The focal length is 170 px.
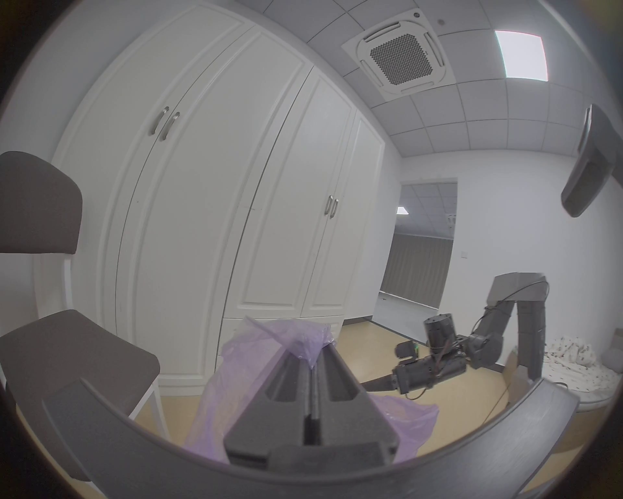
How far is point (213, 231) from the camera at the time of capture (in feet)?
1.743

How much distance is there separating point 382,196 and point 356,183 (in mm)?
1554

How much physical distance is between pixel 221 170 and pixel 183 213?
0.646 feet

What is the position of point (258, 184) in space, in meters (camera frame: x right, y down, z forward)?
(-0.206, -0.253, 0.607)

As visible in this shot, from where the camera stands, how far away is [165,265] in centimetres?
44.2

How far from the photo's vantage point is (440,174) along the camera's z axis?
2.083m

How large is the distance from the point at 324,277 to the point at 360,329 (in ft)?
5.291

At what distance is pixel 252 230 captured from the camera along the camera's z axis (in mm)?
624

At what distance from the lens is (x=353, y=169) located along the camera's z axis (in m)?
0.944

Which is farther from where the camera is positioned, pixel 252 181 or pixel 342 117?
pixel 342 117

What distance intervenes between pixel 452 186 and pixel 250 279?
3.991 metres

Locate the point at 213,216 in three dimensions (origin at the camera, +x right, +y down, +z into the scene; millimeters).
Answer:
(-338, -117, 522)

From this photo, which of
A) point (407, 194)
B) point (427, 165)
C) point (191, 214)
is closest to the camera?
point (191, 214)

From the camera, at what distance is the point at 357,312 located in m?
2.299

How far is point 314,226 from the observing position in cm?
82.1

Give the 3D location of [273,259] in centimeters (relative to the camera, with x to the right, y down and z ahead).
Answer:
(-16.2, 3.7, 70.2)

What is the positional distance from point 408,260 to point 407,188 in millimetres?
2176

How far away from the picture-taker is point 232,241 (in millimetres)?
580

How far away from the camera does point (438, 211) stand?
3.842 metres

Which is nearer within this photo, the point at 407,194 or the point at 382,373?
the point at 382,373

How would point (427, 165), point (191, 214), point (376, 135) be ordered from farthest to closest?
1. point (427, 165)
2. point (376, 135)
3. point (191, 214)

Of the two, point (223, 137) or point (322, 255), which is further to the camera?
point (322, 255)

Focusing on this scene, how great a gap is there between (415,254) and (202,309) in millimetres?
5390
